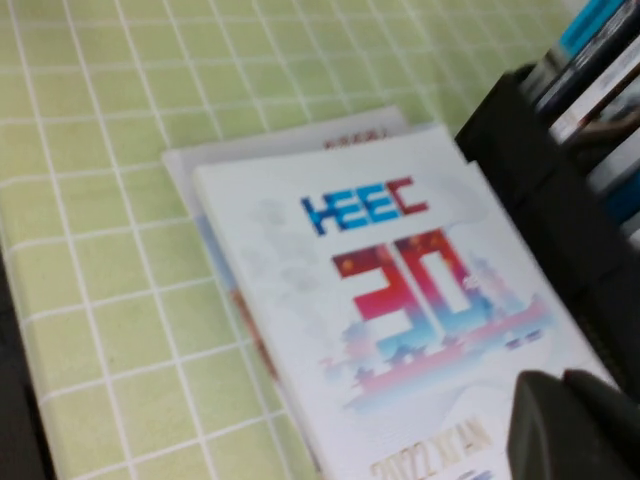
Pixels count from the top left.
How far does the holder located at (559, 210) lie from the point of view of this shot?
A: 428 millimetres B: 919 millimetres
A: 428 millimetres
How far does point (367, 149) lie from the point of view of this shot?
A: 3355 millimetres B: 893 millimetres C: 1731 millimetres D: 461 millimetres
D: 461 millimetres
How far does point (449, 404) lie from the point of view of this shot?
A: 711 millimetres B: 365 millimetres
B: 365 millimetres
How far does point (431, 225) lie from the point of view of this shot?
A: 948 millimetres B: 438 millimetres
B: 438 millimetres
